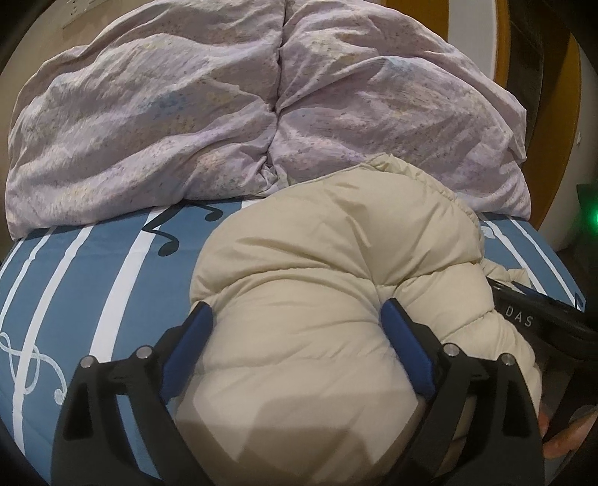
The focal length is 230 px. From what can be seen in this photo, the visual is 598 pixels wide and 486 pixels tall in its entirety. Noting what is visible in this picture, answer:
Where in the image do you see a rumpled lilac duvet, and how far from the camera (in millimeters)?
(224, 112), 245 millimeters

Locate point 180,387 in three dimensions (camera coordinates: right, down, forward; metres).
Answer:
(-0.045, 0.055, 0.067)

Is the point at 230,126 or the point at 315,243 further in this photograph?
the point at 230,126

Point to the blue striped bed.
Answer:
(93, 269)

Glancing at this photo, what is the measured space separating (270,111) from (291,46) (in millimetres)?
104

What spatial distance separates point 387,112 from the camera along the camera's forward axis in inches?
9.31

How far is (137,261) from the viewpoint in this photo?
0.655 feet

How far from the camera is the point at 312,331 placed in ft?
0.280

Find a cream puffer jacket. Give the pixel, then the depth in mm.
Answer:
(329, 284), 104 mm

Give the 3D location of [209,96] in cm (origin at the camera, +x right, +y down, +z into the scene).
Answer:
(-10.8, -17.9, 22.2)

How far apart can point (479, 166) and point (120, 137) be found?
512 mm

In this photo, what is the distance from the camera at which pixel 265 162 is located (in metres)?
0.297

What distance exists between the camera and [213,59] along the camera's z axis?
0.650ft

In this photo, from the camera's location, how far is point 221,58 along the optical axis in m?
0.201

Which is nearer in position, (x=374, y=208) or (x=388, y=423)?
(x=388, y=423)

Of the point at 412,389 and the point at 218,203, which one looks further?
the point at 218,203

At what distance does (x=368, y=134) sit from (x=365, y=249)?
210mm

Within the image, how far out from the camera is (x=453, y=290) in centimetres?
10.2

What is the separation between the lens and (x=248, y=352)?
0.080 m
